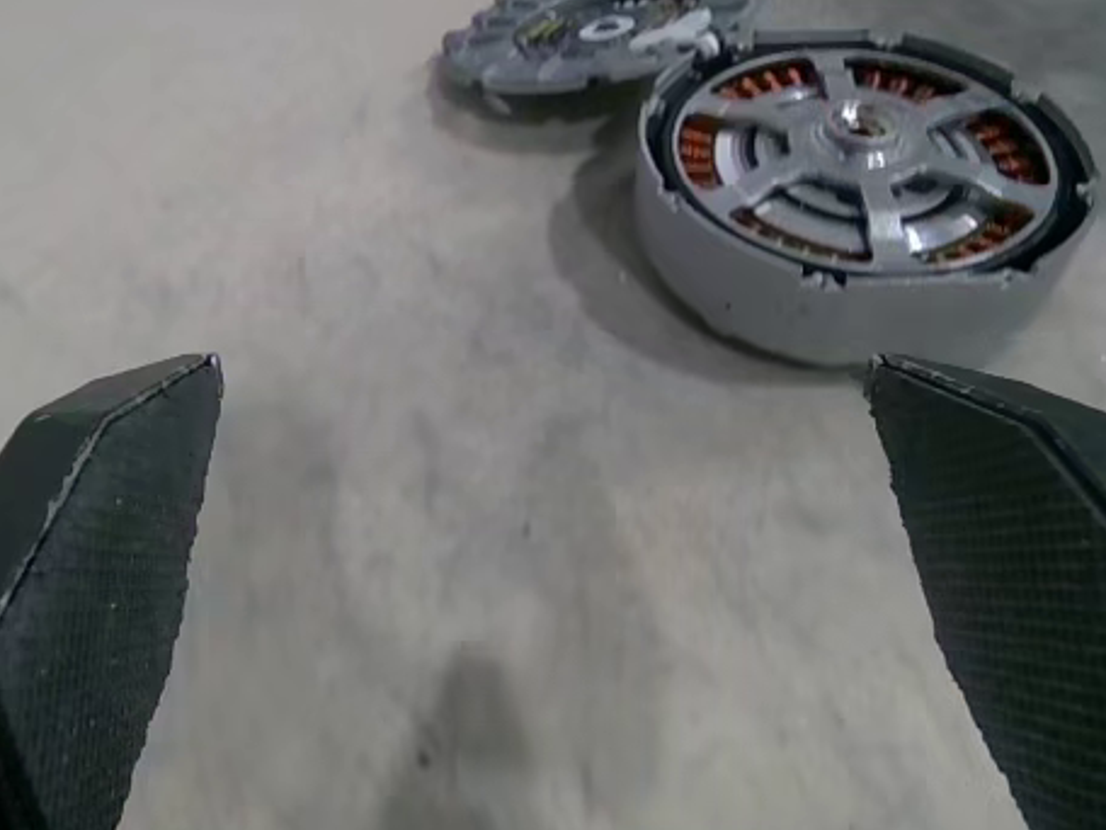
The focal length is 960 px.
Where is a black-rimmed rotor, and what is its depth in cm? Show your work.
Location: (867, 156)
Edge pixels: (636, 197), (1092, 197)
Size in the image = 1092 - 636 = 456 px
Real size ≈ 9.2 cm
Depth = focal length * real size / size in the image = 960 * 9.2 / 456 = 19.4 cm
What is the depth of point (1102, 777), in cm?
6.6
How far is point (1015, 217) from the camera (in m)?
0.19
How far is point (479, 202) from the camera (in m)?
0.24
